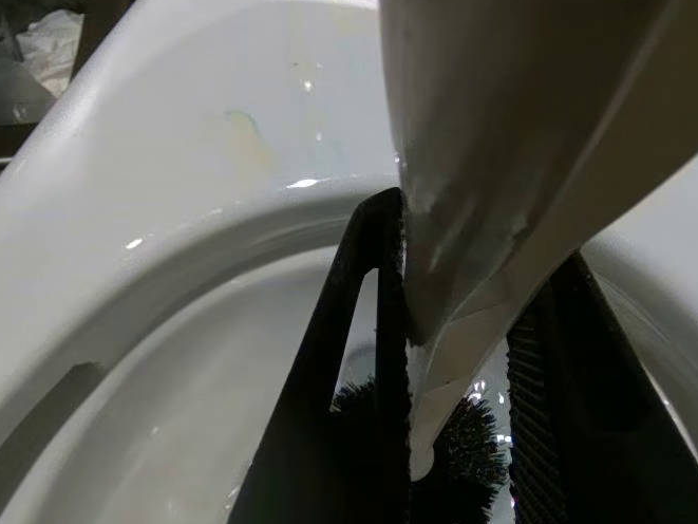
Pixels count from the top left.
Prompt: For this image, determine the depth of point (107, 422).
(A) 180mm (B) 290mm
Response: (B) 290mm

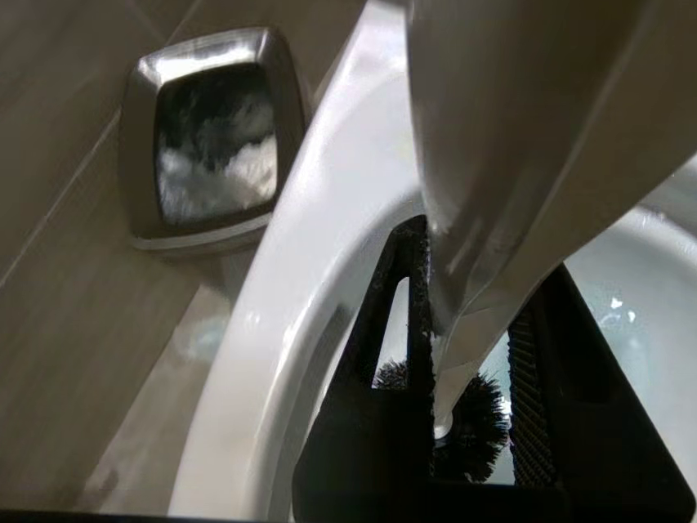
Prompt: For this image, determine the depth of point (3, 226).
(A) 255mm (B) 123mm (C) 528mm
Response: (C) 528mm

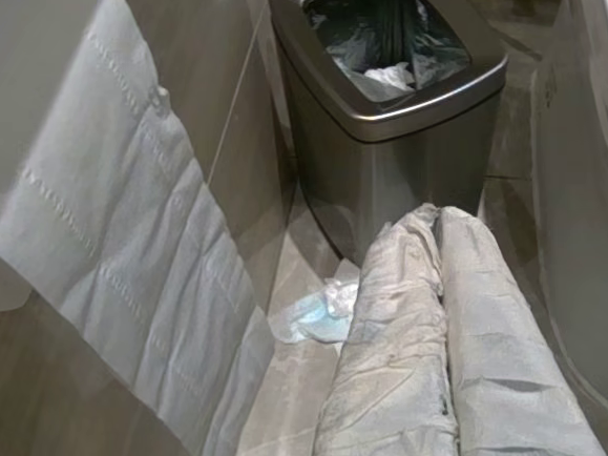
Prompt: For this image, determine the depth of point (25, 197).
(A) 198mm (B) 328mm
Response: (A) 198mm

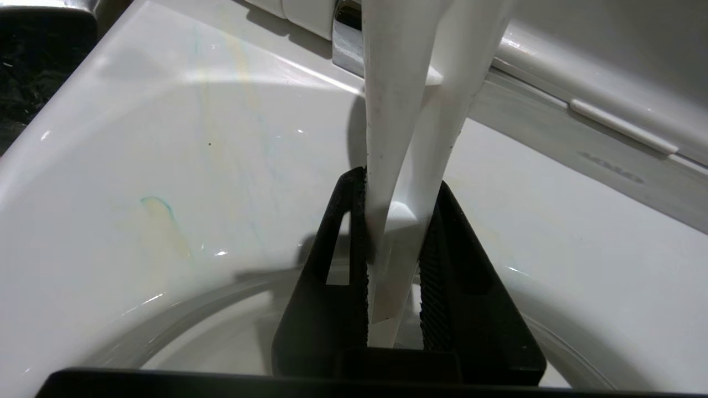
Prompt: For this image, determine the depth of point (509, 67).
(A) 170mm (B) 112mm (C) 74mm
Response: (B) 112mm

